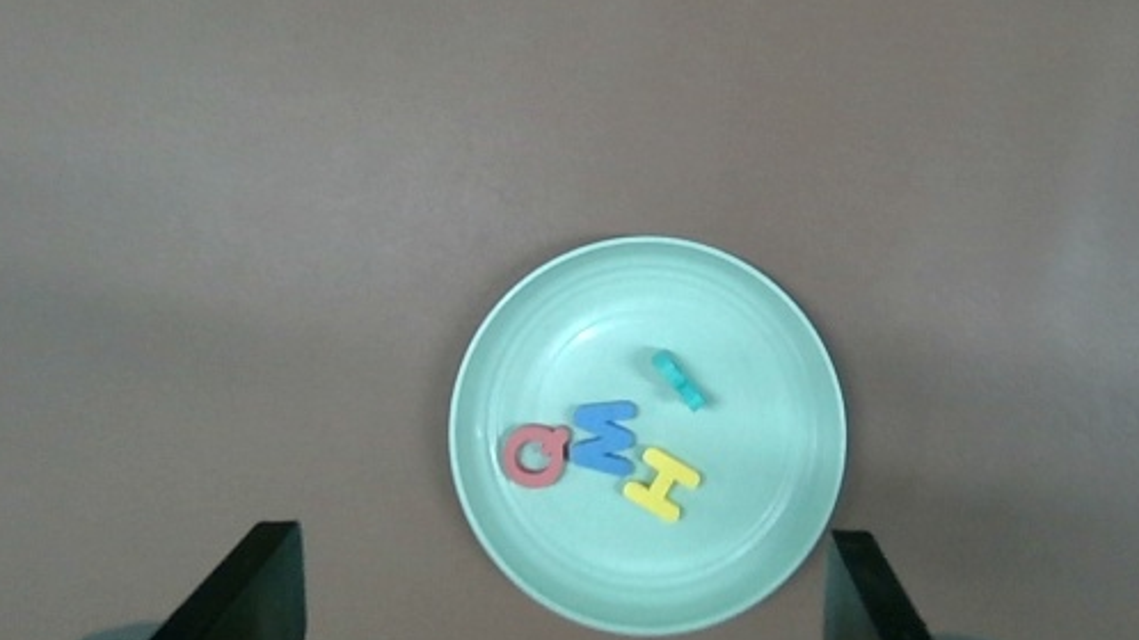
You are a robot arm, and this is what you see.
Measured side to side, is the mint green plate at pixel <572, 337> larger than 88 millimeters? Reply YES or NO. YES
